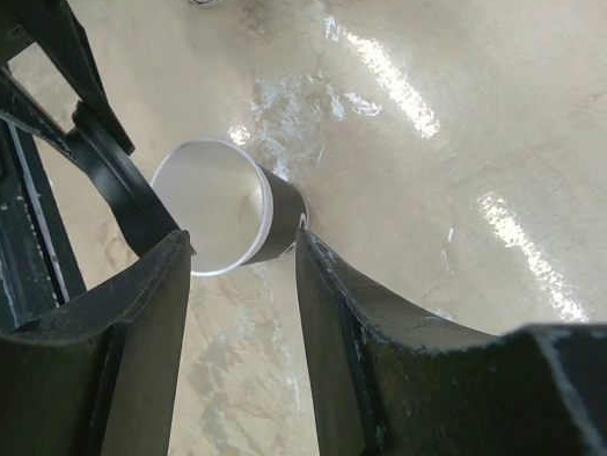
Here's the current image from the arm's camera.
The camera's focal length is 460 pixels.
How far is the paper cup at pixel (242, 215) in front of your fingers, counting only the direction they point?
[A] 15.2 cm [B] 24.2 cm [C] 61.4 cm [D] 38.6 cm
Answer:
A
